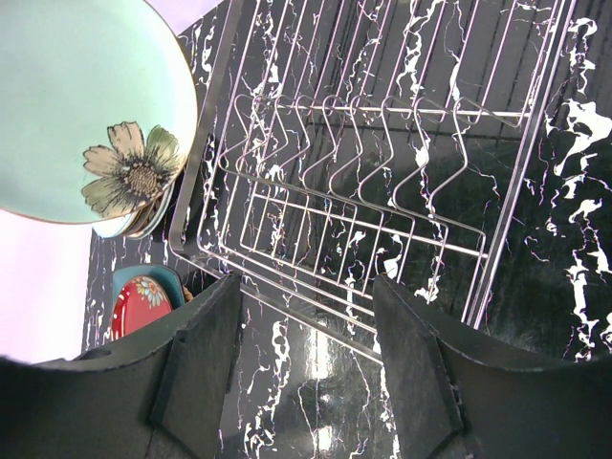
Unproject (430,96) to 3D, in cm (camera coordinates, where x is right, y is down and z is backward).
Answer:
(11.5, -13.0, -35.3)

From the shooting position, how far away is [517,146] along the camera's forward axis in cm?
30.0

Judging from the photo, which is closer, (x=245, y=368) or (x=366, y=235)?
(x=366, y=235)

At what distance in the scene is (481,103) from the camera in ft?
1.058

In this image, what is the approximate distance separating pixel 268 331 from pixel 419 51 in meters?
0.342

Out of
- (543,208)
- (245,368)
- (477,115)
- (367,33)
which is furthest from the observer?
(245,368)

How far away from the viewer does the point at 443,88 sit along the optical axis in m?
0.346

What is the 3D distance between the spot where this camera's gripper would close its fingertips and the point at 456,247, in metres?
0.212

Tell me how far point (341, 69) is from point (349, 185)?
0.139m

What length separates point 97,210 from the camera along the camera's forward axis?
328mm

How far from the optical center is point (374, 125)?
38.8cm

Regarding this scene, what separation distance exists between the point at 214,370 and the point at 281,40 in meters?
0.487

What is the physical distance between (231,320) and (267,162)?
0.367 meters

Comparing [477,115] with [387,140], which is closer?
[477,115]

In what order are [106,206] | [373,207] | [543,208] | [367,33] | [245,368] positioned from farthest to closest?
[245,368] → [367,33] → [373,207] → [106,206] → [543,208]

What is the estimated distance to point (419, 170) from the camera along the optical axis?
35.0 centimetres

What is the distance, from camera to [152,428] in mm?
68

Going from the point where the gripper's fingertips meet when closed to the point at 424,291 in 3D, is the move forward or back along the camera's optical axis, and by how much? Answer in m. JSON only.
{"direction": "forward", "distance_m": 0.182}

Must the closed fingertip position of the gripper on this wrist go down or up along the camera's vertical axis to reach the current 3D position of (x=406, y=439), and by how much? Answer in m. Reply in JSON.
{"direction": "down", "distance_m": 0.036}

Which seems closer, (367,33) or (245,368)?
(367,33)

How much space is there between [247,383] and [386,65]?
393 millimetres

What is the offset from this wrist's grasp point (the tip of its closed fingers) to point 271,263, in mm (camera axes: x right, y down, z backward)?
(-45, 16, -302)

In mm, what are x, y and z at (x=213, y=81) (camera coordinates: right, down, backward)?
(-149, -236, -580)

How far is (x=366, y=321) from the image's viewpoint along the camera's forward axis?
0.362m

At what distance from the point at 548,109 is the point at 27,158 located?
1.357 feet

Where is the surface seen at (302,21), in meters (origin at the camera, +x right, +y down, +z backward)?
(-0.009, -0.271, -0.476)

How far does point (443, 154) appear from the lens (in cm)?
33.8
